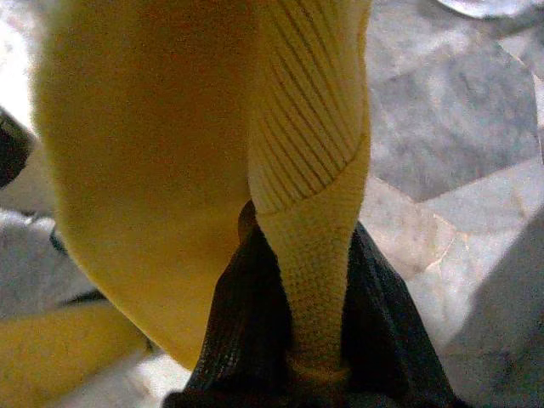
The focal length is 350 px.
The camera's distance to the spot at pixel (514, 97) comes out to 82 cm.
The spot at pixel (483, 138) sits 78 cm from the camera.
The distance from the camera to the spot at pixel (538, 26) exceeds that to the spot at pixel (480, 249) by 17 cm.
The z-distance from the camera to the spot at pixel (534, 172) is 76 cm.
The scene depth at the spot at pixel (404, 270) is 68 cm.
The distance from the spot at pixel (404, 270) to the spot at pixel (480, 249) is 18 cm.
